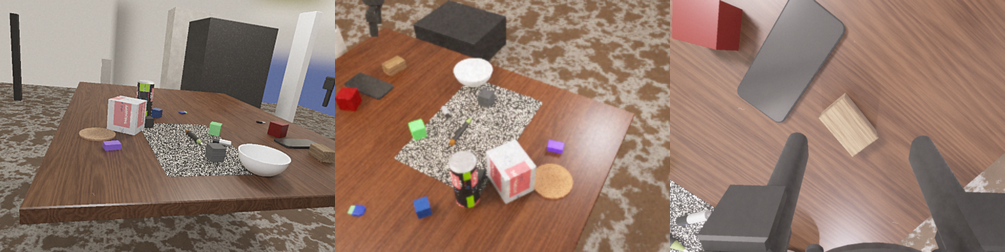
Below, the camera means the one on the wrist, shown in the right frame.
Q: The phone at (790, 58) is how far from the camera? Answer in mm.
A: Roughly 252 millimeters from the viewpoint.
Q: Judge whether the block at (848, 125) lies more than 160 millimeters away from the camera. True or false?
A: True
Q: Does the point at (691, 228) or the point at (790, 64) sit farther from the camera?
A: The point at (691, 228) is further.
